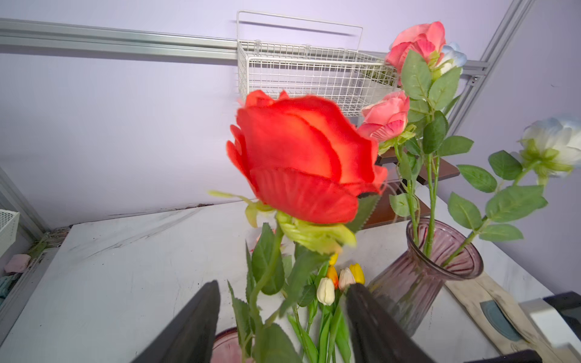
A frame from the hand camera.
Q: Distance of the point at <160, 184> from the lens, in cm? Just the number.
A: 53.0
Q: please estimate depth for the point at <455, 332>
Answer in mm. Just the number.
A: 407
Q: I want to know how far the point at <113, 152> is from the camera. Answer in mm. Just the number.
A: 456
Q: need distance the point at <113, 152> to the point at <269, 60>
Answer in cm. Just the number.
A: 39.5
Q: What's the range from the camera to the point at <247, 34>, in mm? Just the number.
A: 397
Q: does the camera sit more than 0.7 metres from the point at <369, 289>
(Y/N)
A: N
